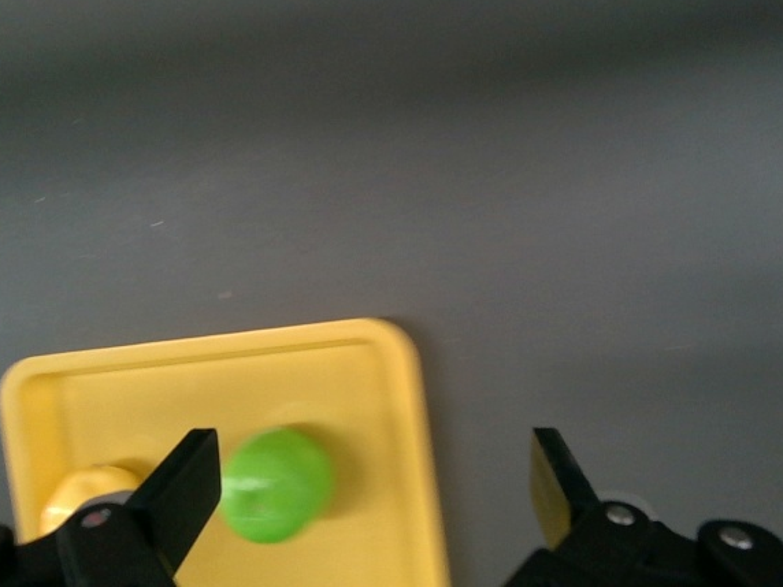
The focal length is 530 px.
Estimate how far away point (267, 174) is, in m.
0.406
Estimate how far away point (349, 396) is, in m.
0.406
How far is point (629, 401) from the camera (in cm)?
38.8
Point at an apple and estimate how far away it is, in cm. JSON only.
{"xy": [277, 483], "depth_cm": 34.6}
